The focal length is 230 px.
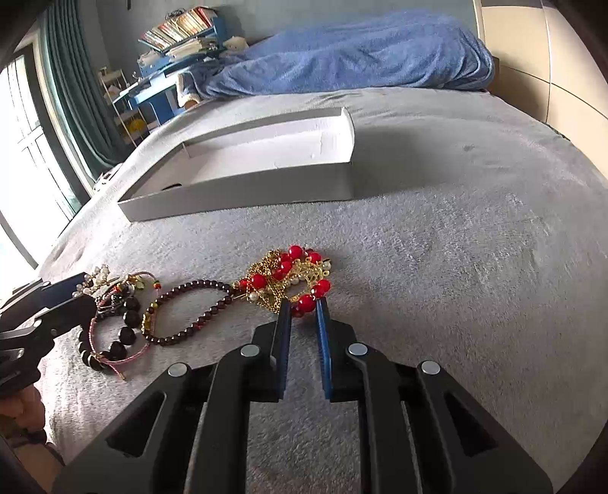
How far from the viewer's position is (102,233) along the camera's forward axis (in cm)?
27.3

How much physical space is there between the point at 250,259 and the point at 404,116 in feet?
1.292

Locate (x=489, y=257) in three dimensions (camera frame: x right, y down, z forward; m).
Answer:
(0.134, 0.006, 0.127)

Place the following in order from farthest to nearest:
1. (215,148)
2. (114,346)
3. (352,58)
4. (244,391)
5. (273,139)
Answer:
(352,58) → (215,148) → (273,139) → (114,346) → (244,391)

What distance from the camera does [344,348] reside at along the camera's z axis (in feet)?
0.269

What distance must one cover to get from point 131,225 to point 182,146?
0.186 meters

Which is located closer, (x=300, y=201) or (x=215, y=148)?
(x=300, y=201)

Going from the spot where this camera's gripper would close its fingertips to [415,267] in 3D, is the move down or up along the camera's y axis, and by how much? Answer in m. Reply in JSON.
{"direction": "up", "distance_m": 0.025}

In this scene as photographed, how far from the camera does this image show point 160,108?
1.447 m

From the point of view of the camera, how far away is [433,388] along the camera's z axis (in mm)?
54

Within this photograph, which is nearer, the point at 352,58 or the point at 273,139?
the point at 273,139

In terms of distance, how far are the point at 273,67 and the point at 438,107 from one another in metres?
0.722

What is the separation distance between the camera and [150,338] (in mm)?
128

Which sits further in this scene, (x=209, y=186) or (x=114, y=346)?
(x=209, y=186)

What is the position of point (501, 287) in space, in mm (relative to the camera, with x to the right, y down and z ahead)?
(130, 25, 109)

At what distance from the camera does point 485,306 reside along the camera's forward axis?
0.345ft

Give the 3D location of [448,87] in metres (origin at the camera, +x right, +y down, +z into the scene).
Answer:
(0.555, -0.611, 0.591)

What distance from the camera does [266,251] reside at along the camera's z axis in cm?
17.3

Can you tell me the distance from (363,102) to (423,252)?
0.468 metres

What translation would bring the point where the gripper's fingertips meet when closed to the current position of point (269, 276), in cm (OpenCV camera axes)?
(-2.1, -1.9, 2.1)

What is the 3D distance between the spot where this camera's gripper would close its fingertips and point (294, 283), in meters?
0.023

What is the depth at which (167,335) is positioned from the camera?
13.4 centimetres

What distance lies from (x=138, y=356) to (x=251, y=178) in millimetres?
168

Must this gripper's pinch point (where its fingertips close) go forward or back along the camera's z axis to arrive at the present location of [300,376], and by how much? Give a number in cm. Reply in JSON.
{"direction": "back", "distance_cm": 2.4}

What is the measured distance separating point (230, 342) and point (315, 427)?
6.8 centimetres

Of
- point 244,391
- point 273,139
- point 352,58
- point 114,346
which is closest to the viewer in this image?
point 244,391

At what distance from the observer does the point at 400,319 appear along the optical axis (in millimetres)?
116
